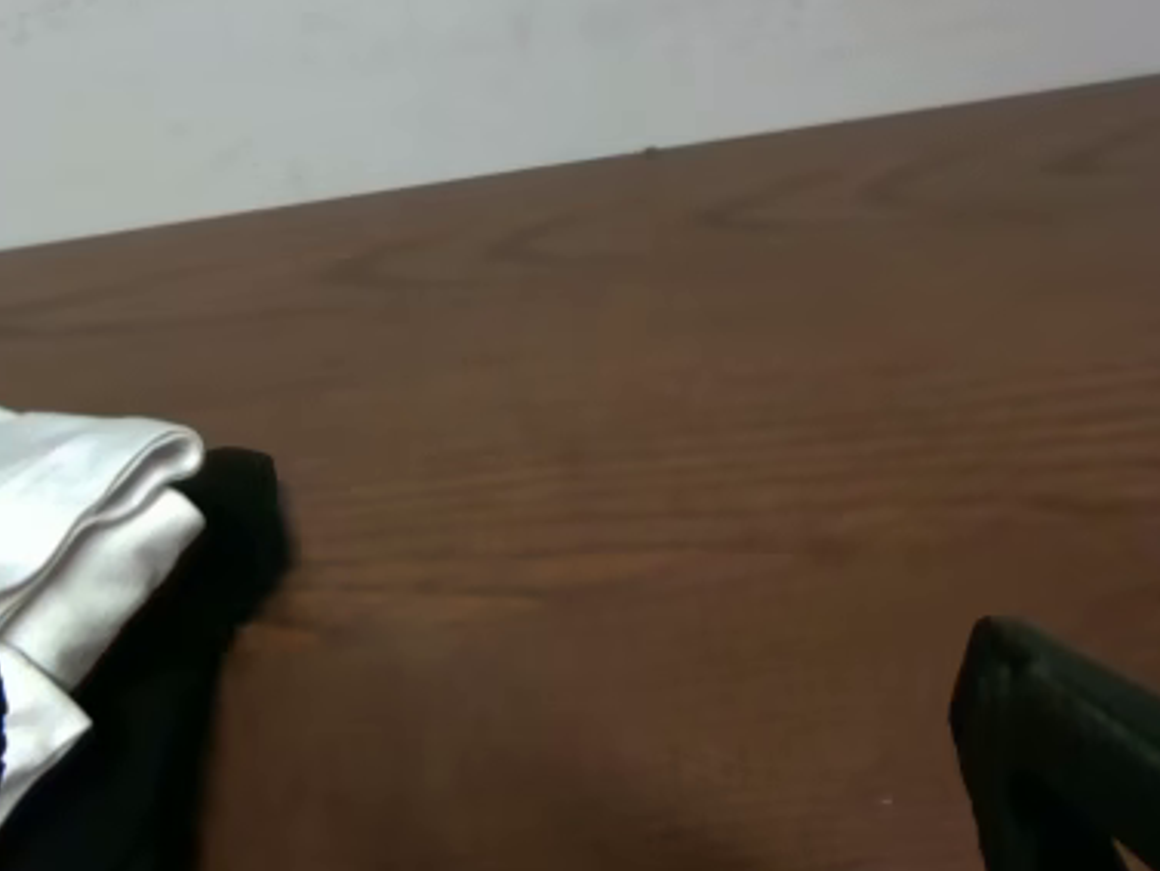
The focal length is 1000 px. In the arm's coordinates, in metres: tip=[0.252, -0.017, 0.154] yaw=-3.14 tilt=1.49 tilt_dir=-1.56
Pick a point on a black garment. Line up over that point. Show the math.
Black garment: pixel (103, 817)
Going straight down, the gripper lands: below the image
Offset right in the image ≈ -0.097 m
Offset up in the image ≈ 0.075 m
Image right, in the arm's axes = (cos(yaw), sin(yaw)) = (cos(-3.14), sin(-3.14)) = (-1.000, -0.002)
Image up, in the arm's axes = (-sin(yaw), cos(yaw)) = (0.002, -1.000)
Move = offset right · image right + offset up · image up = -0.097 · (-1.000, -0.002) + 0.075 · (0.002, -1.000) = (0.097, -0.075) m
New position = tip + move = (0.252, -0.017) + (0.097, -0.075) = (0.349, -0.092) m
Distance to move = √(0.097² + (-0.075)²) = 0.123 m
Lined up before moving (within 0.02 m)? 0.123 ≥ 0.02, so no
